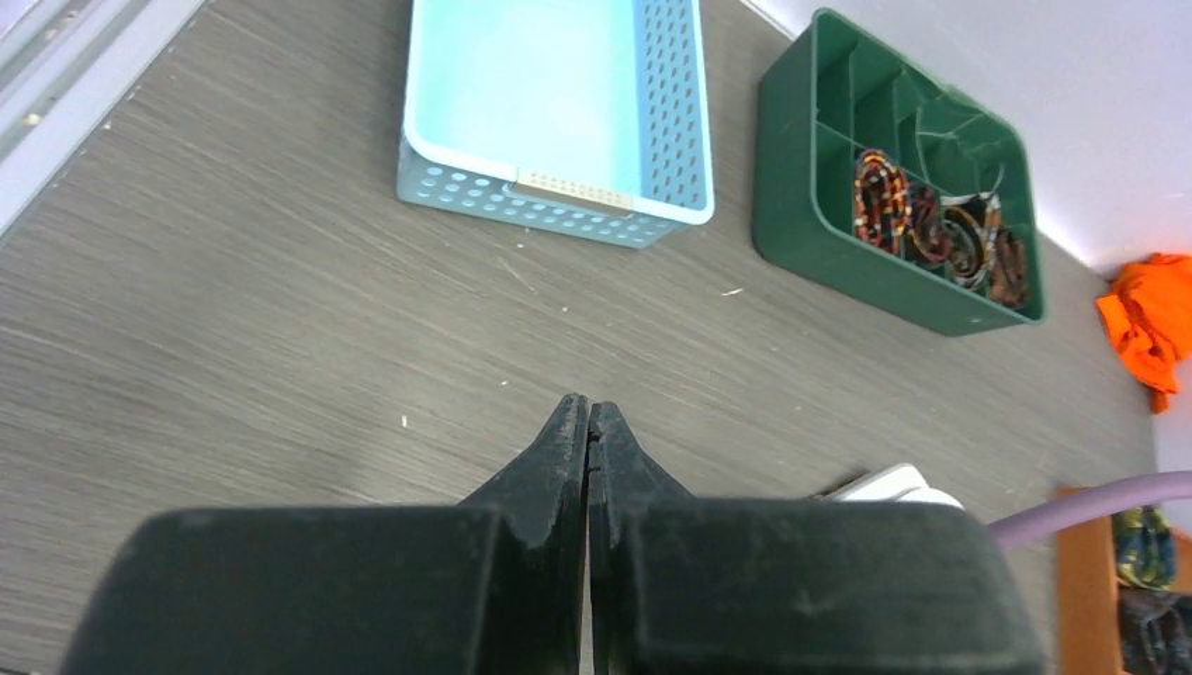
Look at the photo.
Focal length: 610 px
What does the green tray at 851,99 measure across? Give it in m. Return JSON.
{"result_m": 0.328}
how far away is the light blue basket at 557,144 from the camera in this shot
Give it in m. Return JSON.
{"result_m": 0.472}
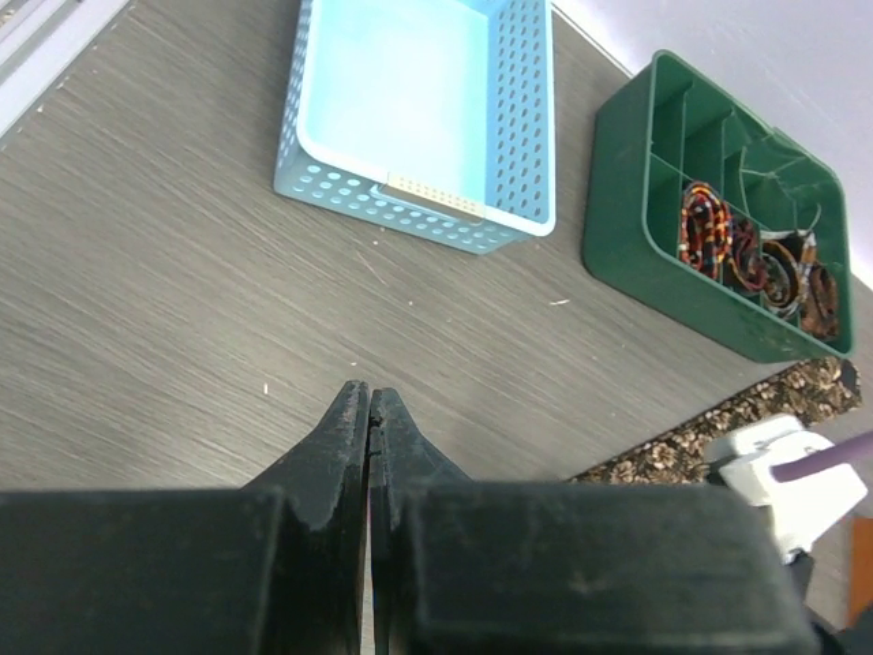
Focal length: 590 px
how far away is the green tray at 679,135 from the camera in this shot
Give it in m. Return JSON.
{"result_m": 0.582}
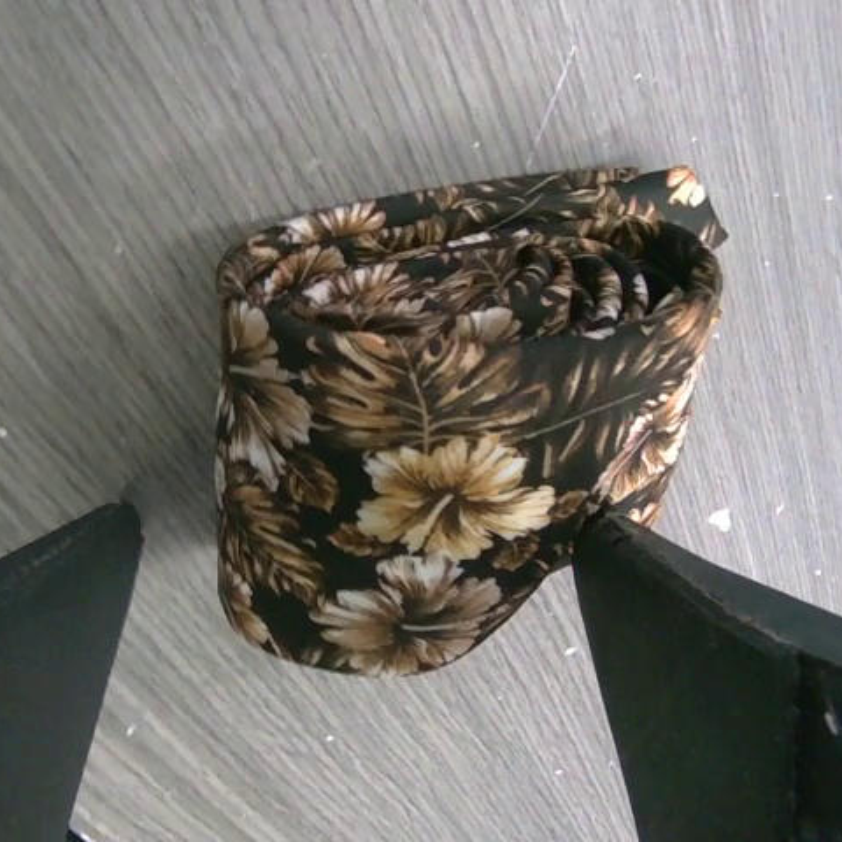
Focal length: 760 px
how far away is the small roll at 435,492 from the camera in this shot
Give it in m. Return JSON.
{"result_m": 0.117}
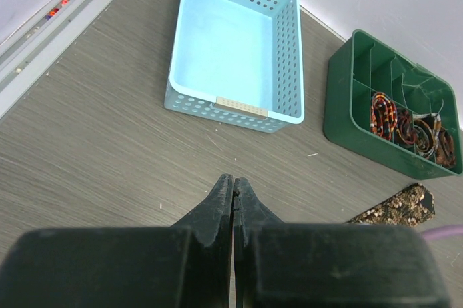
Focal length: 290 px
how far away is the light blue basket at 235,78 from the camera in this shot
Give it in m. Return JSON.
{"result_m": 0.512}
